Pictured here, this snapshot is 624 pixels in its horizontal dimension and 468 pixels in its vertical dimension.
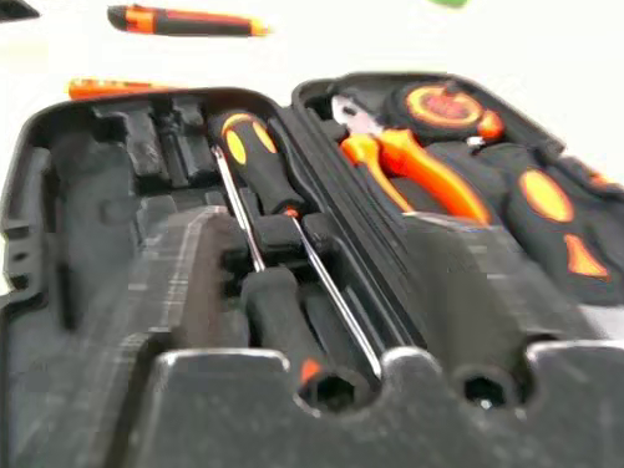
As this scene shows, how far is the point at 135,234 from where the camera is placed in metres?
0.221

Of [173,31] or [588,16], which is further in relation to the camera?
[588,16]

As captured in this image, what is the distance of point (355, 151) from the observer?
0.859ft

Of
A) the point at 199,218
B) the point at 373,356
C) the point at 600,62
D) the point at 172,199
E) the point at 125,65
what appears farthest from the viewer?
the point at 600,62

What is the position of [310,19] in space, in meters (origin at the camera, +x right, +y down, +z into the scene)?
(-0.002, -0.229, 0.510)

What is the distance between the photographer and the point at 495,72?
46.5 centimetres

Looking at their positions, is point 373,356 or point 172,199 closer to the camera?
point 373,356

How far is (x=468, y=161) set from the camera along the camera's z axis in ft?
0.890

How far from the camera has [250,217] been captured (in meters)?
0.229

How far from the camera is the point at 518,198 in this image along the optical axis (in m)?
0.253

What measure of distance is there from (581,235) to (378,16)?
399mm

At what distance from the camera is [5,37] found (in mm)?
378

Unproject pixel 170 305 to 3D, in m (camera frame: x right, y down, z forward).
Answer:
(-0.020, 0.010, 0.068)

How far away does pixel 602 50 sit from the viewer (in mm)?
552

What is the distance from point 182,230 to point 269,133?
200mm

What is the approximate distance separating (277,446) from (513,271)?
1.84 inches

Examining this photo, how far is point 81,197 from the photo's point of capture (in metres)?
0.238

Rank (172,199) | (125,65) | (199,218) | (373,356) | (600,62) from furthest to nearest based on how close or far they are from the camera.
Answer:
(600,62) → (125,65) → (172,199) → (373,356) → (199,218)

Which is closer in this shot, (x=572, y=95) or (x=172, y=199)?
(x=172, y=199)

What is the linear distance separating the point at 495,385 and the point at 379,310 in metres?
0.129

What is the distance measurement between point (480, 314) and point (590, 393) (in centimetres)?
2.0

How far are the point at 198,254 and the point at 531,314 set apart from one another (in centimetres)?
5.0

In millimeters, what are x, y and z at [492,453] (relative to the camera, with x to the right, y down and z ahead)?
(18, 22, 51)
